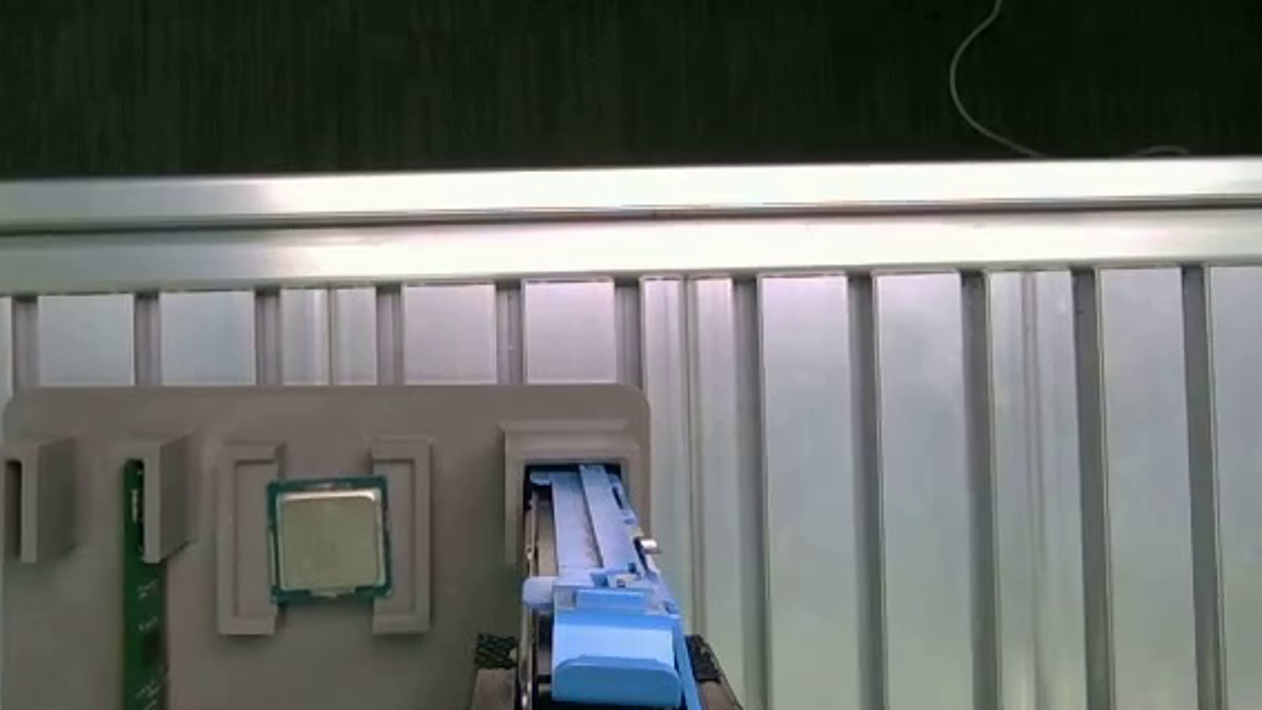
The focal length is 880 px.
For the processor chip, the width is 0.035 meters.
